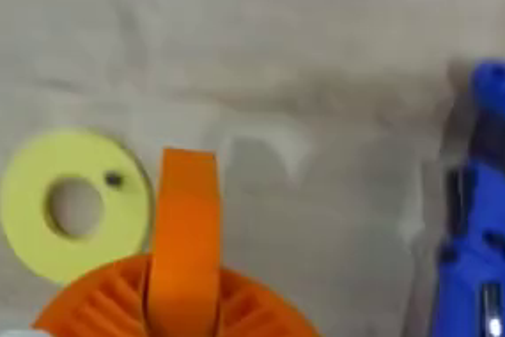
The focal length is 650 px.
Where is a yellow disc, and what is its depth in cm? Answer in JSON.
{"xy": [71, 153], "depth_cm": 37.6}
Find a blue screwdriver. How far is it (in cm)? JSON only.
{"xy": [504, 185], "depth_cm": 32.8}
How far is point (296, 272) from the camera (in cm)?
38.2
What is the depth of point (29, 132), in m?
0.39
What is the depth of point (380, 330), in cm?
37.9
